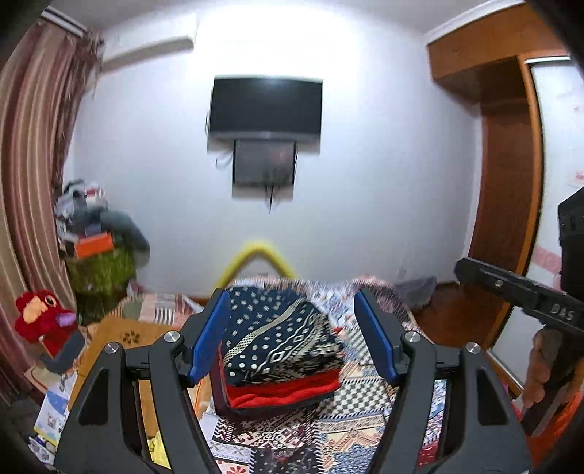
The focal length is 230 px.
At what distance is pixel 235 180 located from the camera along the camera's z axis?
1.38 meters

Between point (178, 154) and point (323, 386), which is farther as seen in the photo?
point (178, 154)

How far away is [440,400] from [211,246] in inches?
61.88

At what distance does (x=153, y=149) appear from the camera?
128.0 cm

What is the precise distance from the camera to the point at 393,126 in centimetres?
148.8

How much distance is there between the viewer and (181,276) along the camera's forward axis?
1.57 meters

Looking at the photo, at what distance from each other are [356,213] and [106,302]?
194.6 centimetres

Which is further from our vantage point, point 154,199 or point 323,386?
point 154,199

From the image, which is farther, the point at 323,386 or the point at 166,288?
the point at 166,288

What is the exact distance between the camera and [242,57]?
118.7 cm

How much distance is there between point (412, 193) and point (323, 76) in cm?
117.3

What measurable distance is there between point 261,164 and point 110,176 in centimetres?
122.0

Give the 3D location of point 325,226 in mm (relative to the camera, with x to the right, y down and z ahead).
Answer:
(234, -69, 1635)

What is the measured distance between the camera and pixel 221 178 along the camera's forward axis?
56.23 inches

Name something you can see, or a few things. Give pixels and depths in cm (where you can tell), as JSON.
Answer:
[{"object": "TV", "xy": [266, 106], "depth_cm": 127.5}, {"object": "wooden wardrobe", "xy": [500, 175]}, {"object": "wooden lap table", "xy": [116, 339]}, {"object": "patchwork bedspread", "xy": [328, 430]}, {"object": "red plush toy", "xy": [39, 321]}]

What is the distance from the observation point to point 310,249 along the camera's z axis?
1.67 m

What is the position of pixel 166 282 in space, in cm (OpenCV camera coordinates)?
(-102.0, 37.3, 156.6)

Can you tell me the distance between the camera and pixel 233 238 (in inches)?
61.20
